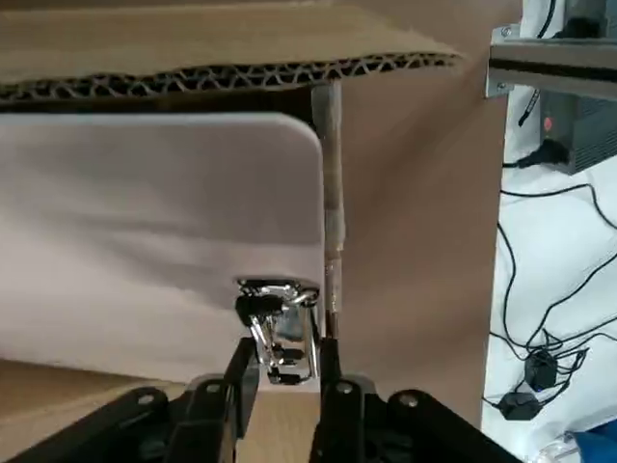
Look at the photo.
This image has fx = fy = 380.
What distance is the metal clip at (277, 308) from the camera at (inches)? Roughly 5.4 in.
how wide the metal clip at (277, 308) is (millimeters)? Somewhere near 26 mm.
